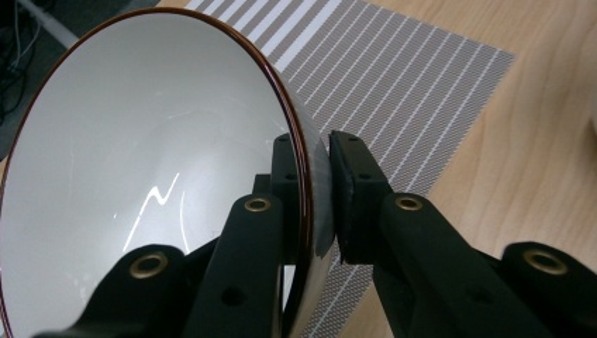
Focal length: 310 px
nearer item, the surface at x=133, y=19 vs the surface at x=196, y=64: The surface at x=133, y=19.
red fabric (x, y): No red fabric in view.
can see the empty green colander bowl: No.
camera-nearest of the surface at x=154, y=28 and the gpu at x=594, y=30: Not in this picture.
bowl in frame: Yes.
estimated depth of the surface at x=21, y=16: 59.4 inches.
